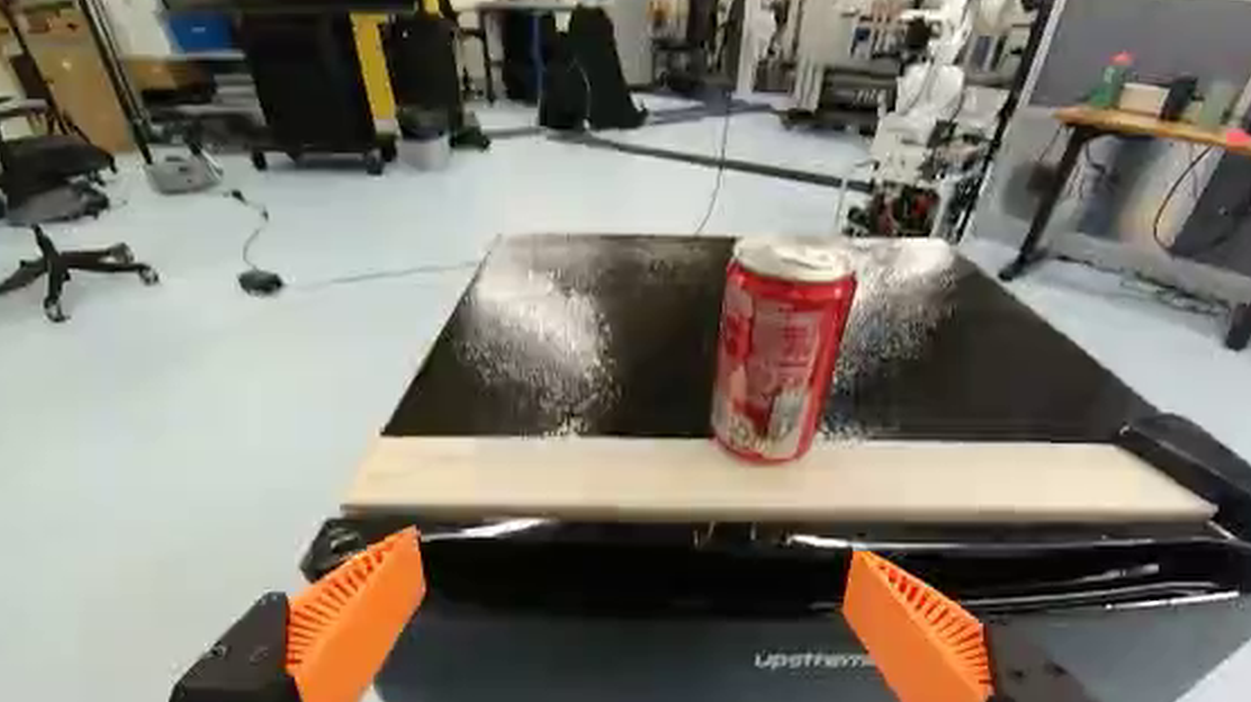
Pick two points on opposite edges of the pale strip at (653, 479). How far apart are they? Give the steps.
Actual size: about 42.6 cm
Opposite edges: (356, 476), (1182, 486)
Apparent size = sqrt((1182 - 356)^2 + (486 - 476)^2) = 826 px
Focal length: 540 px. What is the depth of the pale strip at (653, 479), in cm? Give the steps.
Depth = focal length * actual size / apparent size = 540 * 42.6 / 826 = 27.8 cm
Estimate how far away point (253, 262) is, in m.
2.489
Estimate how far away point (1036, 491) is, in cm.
27.1
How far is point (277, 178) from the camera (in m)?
3.632
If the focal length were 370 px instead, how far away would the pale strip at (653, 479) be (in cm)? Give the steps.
Depth = focal length * actual size / apparent size = 370 * 42.6 / 826 = 19.1 cm
